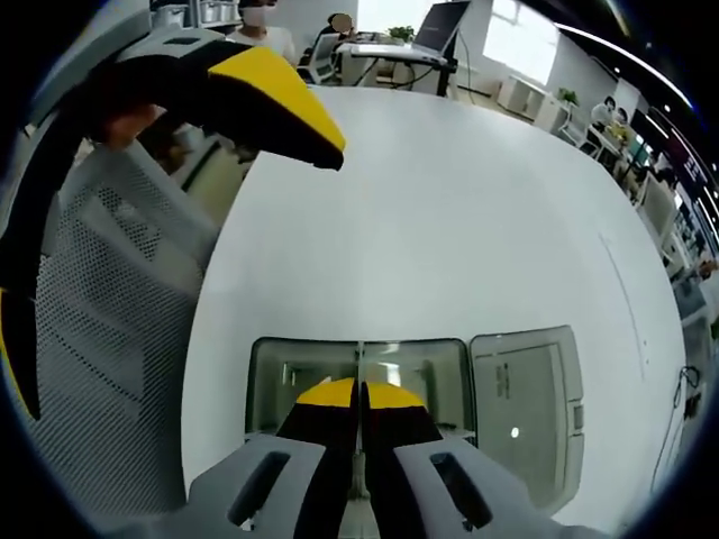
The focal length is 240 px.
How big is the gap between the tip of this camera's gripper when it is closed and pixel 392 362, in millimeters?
32

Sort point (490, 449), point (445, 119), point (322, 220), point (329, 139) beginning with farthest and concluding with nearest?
point (445, 119) → point (322, 220) → point (490, 449) → point (329, 139)

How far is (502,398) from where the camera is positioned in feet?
0.374

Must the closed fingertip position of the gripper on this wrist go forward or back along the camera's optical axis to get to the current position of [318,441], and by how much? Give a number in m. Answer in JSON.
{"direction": "back", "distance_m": 0.069}

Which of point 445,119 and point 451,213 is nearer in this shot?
point 451,213

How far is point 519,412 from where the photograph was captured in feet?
0.357

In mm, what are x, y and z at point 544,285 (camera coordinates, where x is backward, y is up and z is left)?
(-190, -12, -188)

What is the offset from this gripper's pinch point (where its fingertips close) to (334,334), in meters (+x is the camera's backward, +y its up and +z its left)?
(-0.036, 0.020, 0.022)

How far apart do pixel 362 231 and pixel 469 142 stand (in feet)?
0.946

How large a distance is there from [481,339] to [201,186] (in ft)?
6.079

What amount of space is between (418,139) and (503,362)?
32.2 cm

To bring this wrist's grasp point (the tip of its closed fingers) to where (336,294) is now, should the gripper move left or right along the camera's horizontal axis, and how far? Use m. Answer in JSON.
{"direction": "left", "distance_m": 0.022}

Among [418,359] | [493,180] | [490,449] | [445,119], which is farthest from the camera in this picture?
[445,119]

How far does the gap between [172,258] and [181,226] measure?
3.1 centimetres

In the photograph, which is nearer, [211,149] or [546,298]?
[546,298]

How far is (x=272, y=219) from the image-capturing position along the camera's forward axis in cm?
21.5

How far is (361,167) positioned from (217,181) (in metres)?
1.595

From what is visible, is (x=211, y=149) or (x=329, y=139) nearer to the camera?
(x=329, y=139)

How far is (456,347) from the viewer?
11.9 centimetres

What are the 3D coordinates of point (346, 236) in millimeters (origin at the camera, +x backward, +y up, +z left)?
(-207, 33, 12)

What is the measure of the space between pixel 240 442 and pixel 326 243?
0.571 ft

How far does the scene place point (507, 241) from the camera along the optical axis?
0.215 meters

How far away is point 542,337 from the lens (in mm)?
133

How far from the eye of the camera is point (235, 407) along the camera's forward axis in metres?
0.129

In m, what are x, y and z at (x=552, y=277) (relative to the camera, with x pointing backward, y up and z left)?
(-0.195, -0.004, -0.207)

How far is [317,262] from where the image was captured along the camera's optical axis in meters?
0.192

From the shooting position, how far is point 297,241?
20.2 cm
